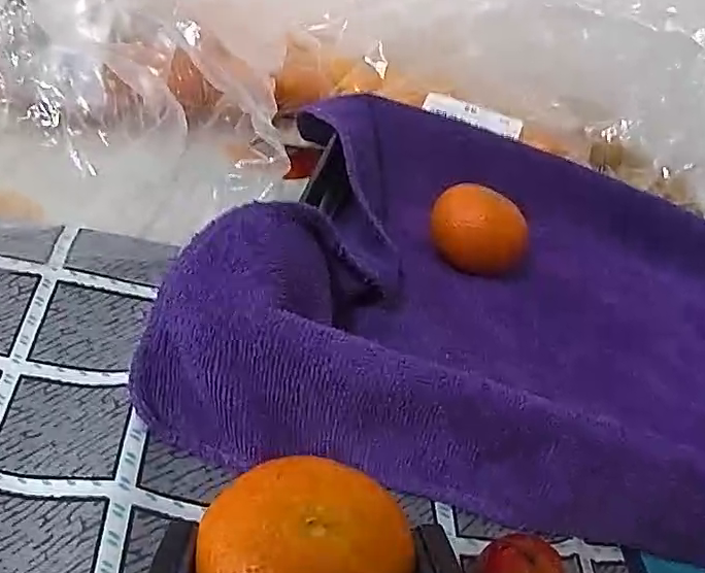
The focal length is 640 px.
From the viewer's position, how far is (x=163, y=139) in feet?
0.816

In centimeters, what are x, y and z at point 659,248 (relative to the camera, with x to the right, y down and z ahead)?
(16.9, -2.5, 32.2)

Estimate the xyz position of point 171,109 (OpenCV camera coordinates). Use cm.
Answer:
(-7.6, -7.8, 25.8)

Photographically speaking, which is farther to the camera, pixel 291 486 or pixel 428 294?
pixel 428 294

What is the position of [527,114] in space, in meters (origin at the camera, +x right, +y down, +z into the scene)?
(0.108, -0.108, 0.373)

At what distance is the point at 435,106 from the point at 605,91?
0.430 ft

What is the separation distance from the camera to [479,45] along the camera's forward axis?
372mm

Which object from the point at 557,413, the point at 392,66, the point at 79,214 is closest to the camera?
the point at 557,413

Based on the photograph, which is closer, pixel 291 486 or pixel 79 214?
pixel 291 486

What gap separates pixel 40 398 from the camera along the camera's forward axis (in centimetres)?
15.9

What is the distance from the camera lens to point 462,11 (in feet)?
1.189

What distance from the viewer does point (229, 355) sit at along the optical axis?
0.494ft

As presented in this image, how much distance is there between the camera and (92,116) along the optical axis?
0.245 metres

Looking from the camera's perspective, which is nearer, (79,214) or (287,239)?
(287,239)

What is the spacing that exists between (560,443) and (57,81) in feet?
0.791

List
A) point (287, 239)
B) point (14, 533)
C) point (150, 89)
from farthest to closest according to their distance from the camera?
point (150, 89) → point (287, 239) → point (14, 533)

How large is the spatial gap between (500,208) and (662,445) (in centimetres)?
12.6

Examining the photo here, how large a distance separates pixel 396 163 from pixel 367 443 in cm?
18.6

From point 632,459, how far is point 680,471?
0.66 inches

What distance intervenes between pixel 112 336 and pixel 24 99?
12.9cm

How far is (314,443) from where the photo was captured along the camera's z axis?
15.6 cm

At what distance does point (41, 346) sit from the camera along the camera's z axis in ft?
0.568

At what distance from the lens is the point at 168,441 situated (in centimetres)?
15.6
